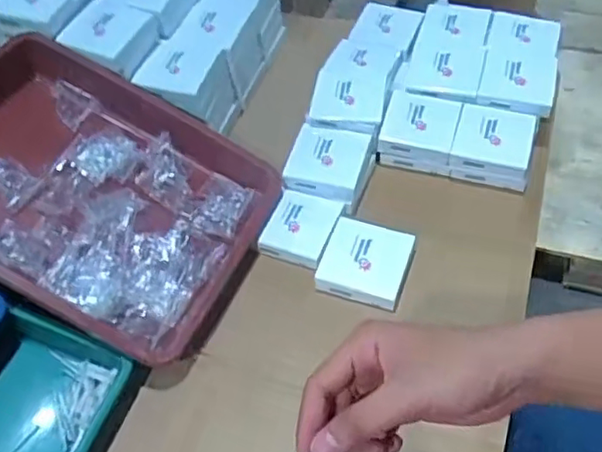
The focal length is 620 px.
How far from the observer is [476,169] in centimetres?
70.6

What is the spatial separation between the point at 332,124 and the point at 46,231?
332 mm

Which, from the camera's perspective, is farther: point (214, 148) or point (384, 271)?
point (214, 148)

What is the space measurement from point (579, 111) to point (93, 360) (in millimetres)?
1533

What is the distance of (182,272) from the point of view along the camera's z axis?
651 mm

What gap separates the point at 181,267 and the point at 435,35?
436mm

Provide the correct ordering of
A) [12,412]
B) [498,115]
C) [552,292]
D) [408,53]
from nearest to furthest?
[12,412] < [498,115] < [408,53] < [552,292]

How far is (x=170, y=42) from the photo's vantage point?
0.73m

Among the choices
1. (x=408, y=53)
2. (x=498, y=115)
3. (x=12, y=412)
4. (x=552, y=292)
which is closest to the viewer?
(x=12, y=412)

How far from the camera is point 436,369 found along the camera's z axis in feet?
1.18

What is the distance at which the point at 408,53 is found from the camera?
0.80 meters

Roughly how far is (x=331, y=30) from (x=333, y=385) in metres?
0.66

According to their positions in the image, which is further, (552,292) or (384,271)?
(552,292)

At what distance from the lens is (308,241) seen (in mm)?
660

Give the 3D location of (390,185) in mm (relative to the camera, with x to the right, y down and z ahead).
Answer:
(113, -51, 779)

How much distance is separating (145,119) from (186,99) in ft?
0.18

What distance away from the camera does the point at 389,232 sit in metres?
0.65

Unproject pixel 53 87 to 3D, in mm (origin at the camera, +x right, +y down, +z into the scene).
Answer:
(-279, -157, 696)

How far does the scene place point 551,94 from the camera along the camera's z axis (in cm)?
71.7

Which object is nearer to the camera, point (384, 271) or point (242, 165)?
point (384, 271)

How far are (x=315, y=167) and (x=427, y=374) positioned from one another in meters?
0.37

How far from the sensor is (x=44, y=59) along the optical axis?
2.235ft

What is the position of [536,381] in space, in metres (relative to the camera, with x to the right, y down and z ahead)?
(0.137, 0.090, 0.358)
